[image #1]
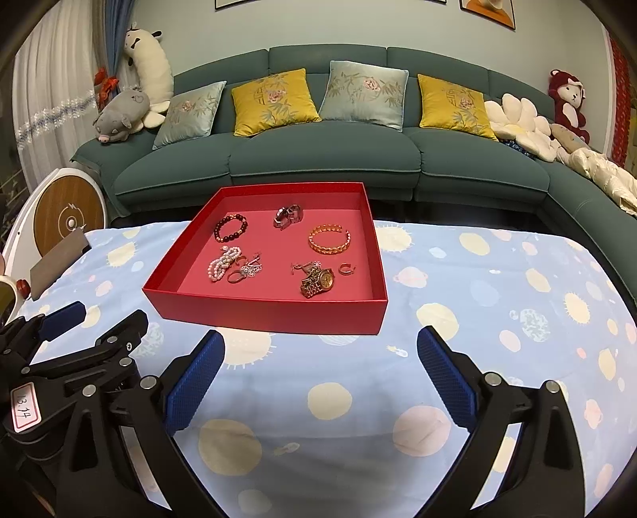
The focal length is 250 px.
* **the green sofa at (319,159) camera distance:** 796mm
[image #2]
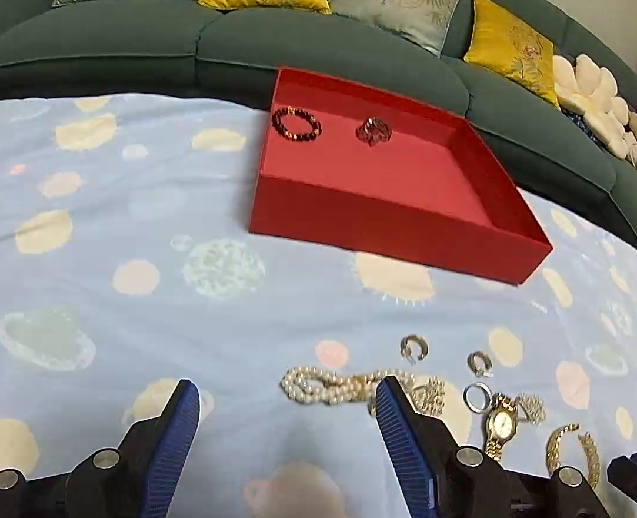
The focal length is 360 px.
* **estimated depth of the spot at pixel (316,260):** 248mm
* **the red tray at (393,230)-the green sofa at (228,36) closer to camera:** the red tray
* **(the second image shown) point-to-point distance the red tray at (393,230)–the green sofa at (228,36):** 773mm
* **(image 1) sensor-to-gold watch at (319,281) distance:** 257mm
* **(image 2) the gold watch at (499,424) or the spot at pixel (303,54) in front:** the gold watch at (499,424)
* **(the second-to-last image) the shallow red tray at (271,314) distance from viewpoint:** 207mm
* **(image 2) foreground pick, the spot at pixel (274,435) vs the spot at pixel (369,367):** the spot at pixel (274,435)
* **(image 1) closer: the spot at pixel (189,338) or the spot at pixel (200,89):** the spot at pixel (189,338)
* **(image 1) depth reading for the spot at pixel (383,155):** 781mm
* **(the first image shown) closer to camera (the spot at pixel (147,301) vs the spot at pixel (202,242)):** the spot at pixel (147,301)
